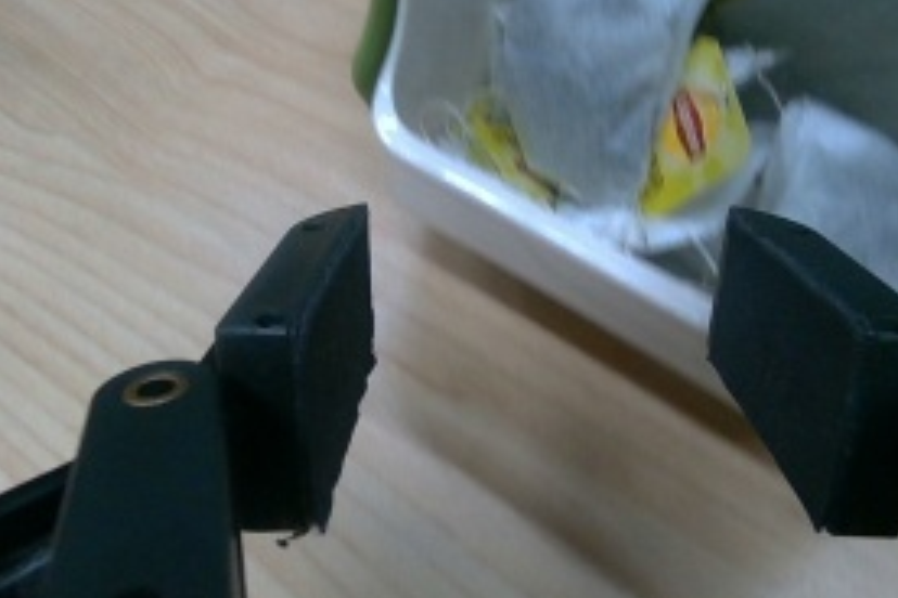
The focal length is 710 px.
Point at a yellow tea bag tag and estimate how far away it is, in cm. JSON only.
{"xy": [701, 138], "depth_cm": 15.2}
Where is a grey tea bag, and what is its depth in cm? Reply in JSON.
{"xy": [593, 115], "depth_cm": 14.9}
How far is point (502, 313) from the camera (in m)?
0.19
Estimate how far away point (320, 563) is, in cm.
15.2
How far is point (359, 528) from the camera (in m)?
0.16
